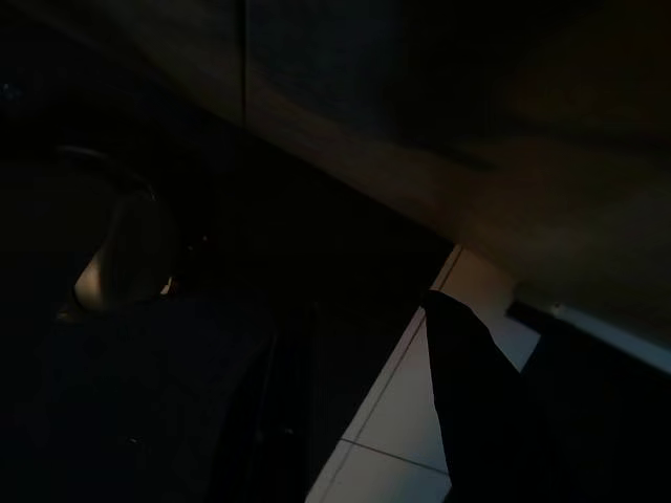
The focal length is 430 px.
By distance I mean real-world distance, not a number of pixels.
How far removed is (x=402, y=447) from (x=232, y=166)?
0.61 m

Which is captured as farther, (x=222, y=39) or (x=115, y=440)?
(x=115, y=440)

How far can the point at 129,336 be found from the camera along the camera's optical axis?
2.110 ft

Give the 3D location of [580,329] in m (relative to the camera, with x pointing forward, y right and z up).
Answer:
(0.654, 0.379, -0.132)

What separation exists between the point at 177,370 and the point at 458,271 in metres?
0.49

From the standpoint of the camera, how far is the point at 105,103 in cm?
56.0

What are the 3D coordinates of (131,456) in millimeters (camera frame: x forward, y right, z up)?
(690, -332, -346)

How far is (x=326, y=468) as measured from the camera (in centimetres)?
78.7

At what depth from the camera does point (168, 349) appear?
65.9cm

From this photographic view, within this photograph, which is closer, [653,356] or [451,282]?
[653,356]

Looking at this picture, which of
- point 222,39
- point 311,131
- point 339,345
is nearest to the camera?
point 222,39

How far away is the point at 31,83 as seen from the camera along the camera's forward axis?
0.54 meters

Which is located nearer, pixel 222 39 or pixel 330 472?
pixel 222 39

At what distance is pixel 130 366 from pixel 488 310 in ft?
2.01

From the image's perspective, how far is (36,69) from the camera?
0.53 meters

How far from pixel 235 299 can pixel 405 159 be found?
0.47 metres

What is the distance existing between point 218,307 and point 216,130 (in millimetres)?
266

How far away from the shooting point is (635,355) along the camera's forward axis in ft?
1.89

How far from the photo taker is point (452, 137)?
0.18m

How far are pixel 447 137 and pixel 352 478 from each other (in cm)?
79.3

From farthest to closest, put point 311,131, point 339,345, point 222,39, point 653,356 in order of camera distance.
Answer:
point 339,345 → point 653,356 → point 311,131 → point 222,39

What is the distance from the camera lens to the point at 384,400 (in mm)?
778

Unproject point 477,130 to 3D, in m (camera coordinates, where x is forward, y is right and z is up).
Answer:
(0.164, 0.055, 0.044)
